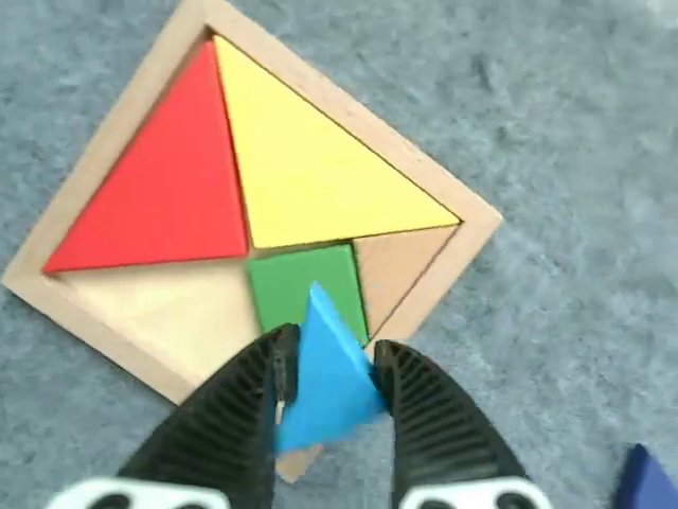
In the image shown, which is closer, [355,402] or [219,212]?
[355,402]

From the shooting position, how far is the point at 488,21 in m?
0.158

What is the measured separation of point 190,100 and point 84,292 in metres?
0.075

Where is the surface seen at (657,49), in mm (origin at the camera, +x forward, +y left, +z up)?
(159, -102, 69)

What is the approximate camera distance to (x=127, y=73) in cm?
15.9

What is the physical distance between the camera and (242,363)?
11.0 cm

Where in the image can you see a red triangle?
(171, 191)

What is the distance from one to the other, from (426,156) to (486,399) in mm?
91

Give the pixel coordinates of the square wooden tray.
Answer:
[464, 204]

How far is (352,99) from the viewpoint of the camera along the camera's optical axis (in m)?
0.151

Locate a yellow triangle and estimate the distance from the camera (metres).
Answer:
(306,171), 0.153 metres

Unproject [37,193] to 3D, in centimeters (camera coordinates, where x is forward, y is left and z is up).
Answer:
(16.3, 10.7, 2.1)

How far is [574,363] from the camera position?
0.173 m

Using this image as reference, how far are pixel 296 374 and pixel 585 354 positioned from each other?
11.2cm

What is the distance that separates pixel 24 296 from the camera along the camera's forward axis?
0.522 ft

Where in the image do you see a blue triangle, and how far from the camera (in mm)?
(324, 383), 120 mm

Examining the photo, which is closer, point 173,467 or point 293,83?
point 173,467

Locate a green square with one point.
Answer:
(302,286)

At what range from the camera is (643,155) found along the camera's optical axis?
0.537ft

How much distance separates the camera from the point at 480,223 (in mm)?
157

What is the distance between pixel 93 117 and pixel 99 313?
0.216ft

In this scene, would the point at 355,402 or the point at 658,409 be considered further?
the point at 658,409
